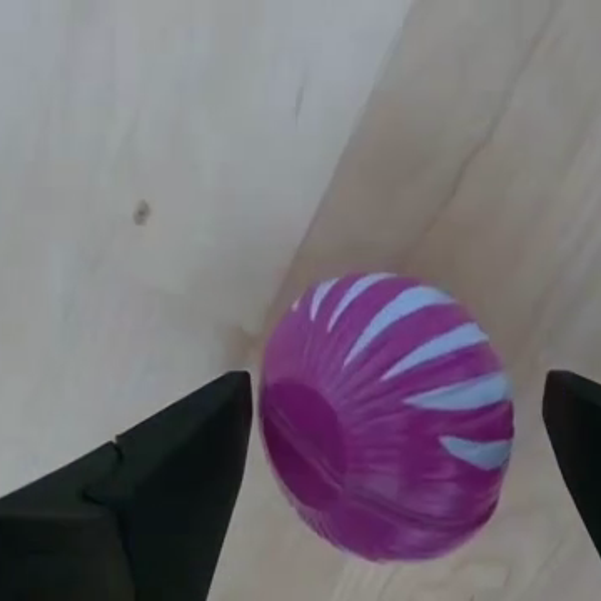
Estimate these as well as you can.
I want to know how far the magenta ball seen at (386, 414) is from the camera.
9.1 centimetres.
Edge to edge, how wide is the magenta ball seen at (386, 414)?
4.7 centimetres.
